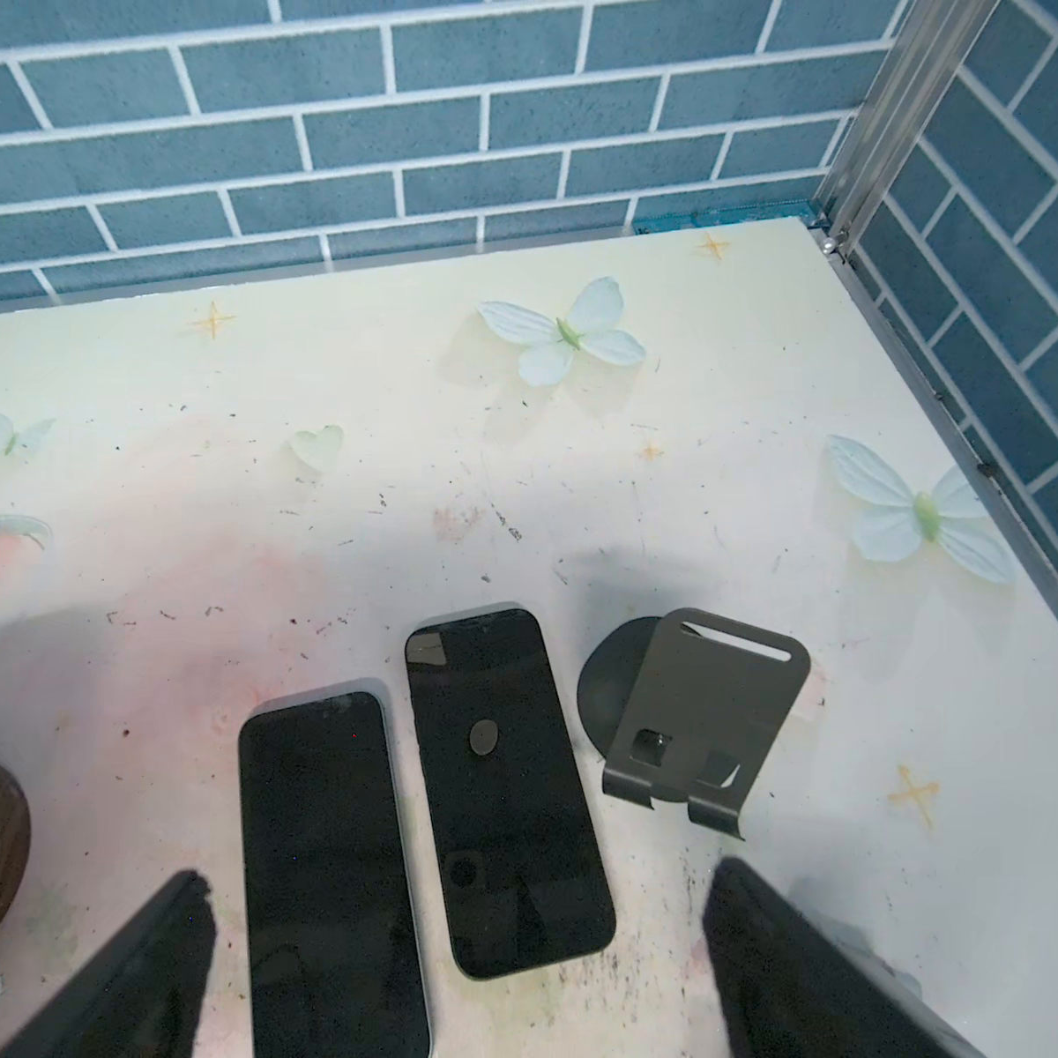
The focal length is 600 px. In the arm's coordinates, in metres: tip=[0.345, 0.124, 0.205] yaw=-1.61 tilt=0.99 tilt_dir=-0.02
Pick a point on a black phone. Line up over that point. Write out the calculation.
Black phone: pixel (526, 894)
Going straight down, the gripper lands at: (462, 909)
Gap right in the image ≈ 0.028 m
Gap up in the image ≈ 0.005 m
Image right, in the arm's axes = (cos(yaw), sin(yaw)) = (cos(-1.61), sin(-1.61)) = (-0.039, -0.999)
Image up, in the arm's axes = (-sin(yaw), cos(yaw)) = (0.999, -0.039)
Move = gap right * image right + gap up * image up = 0.028 * (-0.039, -0.999) + 0.005 * (0.999, -0.039) = (0.004, -0.028) m
Target = tip + move = (0.345, 0.124) + (0.004, -0.028) = (0.349, 0.096) m
Length of the move = sqrt(0.004^2 + (-0.028)^2) = 0.028 m
Lined up to begin with (within 0.02 m)? 0.028 >= 0.02, so no
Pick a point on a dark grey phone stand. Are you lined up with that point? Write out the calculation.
Dark grey phone stand: pixel (685, 703)
Going straight down, the gripper lands at: (462, 909)
Gap right in the image ≈ 0.093 m
Gap up in the image ≈ 0.068 m
Image right, in the arm's axes = (cos(yaw), sin(yaw)) = (cos(-1.61), sin(-1.61)) = (-0.039, -0.999)
Image up, in the arm's axes = (-sin(yaw), cos(yaw)) = (0.999, -0.039)
Move = gap right * image right + gap up * image up = 0.093 * (-0.039, -0.999) + 0.068 * (0.999, -0.039) = (0.064, -0.096) m
Target = tip + move = (0.345, 0.124) + (0.064, -0.096) = (0.409, 0.028) m
Length of the move = sqrt(0.064^2 + (-0.096)^2) = 0.115 m
Lined up (within 0.02 m)? 0.115 >= 0.02, so no
